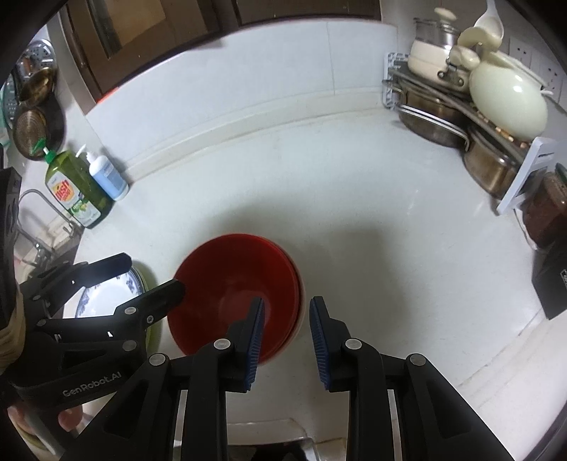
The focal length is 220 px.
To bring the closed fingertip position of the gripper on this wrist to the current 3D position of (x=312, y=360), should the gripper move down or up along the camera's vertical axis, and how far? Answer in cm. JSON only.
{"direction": "down", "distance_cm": 8.0}

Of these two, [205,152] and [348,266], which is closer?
[348,266]

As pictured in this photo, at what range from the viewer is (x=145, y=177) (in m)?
0.45

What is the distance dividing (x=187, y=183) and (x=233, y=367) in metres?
0.40

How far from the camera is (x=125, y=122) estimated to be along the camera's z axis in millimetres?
333

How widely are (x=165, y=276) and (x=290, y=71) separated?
453 millimetres

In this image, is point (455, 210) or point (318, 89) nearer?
point (455, 210)

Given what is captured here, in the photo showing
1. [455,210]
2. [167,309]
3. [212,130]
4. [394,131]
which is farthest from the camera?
[212,130]

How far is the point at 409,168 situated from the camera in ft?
1.03

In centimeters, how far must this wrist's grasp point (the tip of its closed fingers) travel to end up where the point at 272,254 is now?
5.9

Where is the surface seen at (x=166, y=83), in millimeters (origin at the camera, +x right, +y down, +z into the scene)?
(-245, -327, 303)

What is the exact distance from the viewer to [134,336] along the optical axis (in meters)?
0.08

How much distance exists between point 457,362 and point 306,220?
10.28 inches

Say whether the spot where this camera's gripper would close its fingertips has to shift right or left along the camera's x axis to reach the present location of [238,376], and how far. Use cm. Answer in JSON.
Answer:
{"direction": "left", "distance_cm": 1.9}

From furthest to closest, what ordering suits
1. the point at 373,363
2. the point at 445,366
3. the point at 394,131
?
the point at 394,131 > the point at 445,366 > the point at 373,363

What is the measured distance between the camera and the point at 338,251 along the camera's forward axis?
0.838 ft

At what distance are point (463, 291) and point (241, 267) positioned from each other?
0.26 m

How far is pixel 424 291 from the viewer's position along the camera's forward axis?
20.8 centimetres

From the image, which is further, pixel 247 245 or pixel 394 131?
pixel 394 131

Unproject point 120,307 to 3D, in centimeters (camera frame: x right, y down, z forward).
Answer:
(-8.8, 3.4, 8.7)

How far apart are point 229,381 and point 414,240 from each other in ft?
0.85

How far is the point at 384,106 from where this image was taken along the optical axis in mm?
436

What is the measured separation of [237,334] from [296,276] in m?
0.08

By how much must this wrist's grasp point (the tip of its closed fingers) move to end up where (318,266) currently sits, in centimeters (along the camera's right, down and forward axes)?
(3.5, -1.1, 12.1)

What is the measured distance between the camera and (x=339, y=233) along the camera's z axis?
26.9cm

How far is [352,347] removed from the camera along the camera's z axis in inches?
2.91

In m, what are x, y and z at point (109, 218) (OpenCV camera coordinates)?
(-0.432, -0.062, 0.399)
